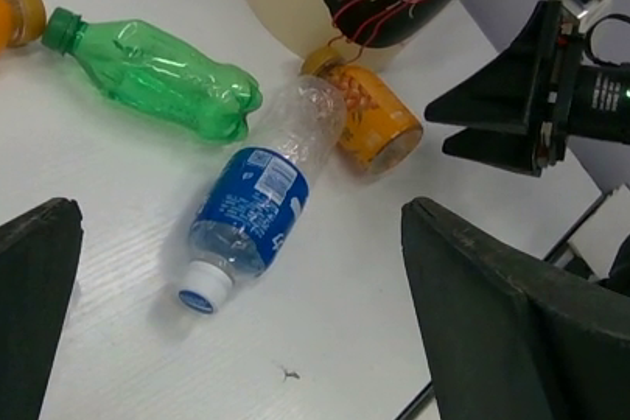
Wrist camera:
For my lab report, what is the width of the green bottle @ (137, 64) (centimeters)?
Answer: 5.8 centimeters
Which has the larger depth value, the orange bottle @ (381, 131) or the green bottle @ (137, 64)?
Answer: the orange bottle
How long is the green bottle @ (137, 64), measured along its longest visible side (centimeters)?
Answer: 15.3 centimeters
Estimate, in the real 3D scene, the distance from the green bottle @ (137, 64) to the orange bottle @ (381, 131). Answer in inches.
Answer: 8.0 inches
